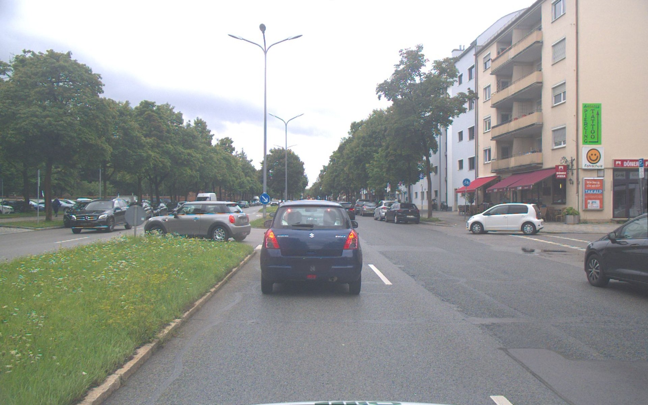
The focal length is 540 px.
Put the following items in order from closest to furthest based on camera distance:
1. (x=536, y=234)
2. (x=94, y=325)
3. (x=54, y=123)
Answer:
(x=94, y=325) < (x=536, y=234) < (x=54, y=123)

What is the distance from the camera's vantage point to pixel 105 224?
1079 inches

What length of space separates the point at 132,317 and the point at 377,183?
177 feet

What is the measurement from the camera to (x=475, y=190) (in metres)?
46.4

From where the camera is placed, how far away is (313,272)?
851cm

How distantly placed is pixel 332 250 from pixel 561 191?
103 ft

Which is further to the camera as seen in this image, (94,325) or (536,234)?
(536,234)

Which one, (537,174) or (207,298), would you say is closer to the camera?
(207,298)

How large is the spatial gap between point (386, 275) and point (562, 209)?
88.2 feet

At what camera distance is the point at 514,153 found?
141 feet

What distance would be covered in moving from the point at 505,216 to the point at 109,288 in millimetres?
21745

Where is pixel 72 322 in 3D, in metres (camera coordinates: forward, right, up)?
(5.64, -2.66, -1.22)

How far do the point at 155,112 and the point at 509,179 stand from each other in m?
34.5

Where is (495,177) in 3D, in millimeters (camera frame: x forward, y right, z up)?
(47026, 14335, 1760)

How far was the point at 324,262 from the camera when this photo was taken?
8.65m

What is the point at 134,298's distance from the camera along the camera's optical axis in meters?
6.17

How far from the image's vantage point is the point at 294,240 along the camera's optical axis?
859 centimetres

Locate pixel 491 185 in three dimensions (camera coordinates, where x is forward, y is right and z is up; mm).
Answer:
(48794, 14532, 1188)

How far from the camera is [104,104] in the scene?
118ft

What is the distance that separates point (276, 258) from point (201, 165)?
69044 millimetres

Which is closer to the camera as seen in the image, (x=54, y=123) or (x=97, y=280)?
(x=97, y=280)

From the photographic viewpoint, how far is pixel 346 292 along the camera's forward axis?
28.9ft

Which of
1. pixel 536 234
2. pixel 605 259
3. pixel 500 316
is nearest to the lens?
pixel 500 316
